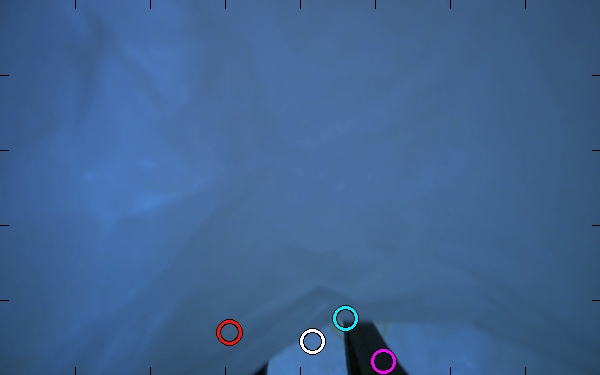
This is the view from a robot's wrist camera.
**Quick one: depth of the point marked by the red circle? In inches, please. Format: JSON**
{"value_in": 5.0}

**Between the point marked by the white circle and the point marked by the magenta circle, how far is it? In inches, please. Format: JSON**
{"value_in": 3.8}

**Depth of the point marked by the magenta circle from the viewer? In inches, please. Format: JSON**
{"value_in": 2.3}

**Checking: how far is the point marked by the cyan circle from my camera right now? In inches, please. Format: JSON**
{"value_in": 5.3}

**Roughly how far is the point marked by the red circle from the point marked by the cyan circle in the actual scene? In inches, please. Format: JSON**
{"value_in": 2.8}

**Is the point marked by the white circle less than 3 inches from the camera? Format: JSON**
{"value": false}

